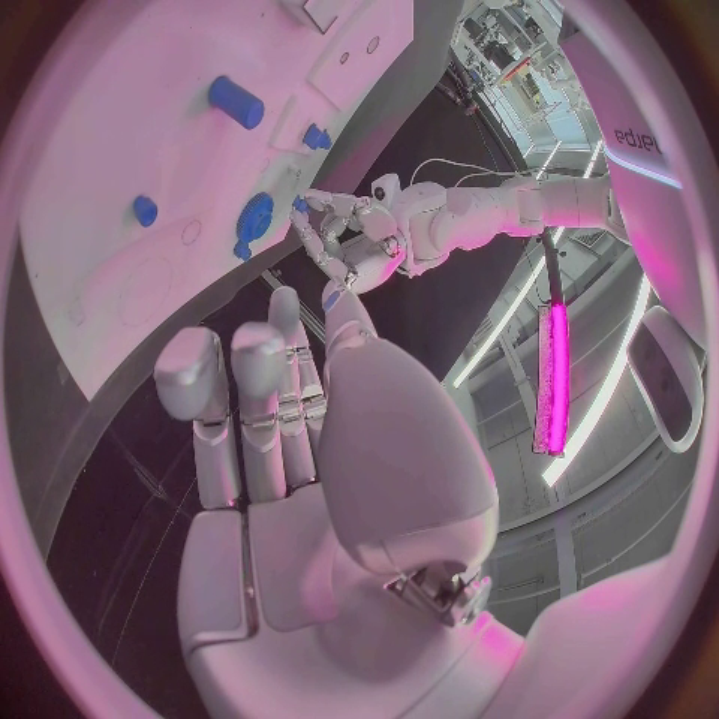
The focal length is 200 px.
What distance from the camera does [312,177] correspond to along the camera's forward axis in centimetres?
31.3

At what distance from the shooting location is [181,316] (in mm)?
215

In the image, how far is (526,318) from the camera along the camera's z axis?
2744 millimetres

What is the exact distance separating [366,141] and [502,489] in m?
2.674

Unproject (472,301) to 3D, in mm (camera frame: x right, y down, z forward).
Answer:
(719, -269, 1072)

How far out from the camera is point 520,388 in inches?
77.00

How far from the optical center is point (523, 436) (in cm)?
188.8

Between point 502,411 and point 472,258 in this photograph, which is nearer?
point 472,258

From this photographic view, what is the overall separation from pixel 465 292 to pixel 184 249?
124.4cm

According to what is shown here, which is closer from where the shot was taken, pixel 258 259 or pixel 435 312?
pixel 258 259

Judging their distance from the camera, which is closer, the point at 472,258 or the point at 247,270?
the point at 247,270

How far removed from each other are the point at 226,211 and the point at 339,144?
0.249 meters

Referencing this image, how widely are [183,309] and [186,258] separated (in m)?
0.072

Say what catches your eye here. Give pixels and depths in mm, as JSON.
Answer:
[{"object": "gear", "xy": [255, 223], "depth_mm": 225}]

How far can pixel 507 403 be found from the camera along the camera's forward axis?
2.185 meters

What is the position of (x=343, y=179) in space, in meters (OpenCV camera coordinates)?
(-0.023, -0.394, 0.475)

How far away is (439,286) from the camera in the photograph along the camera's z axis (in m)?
1.056

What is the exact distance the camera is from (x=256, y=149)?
15.1 cm
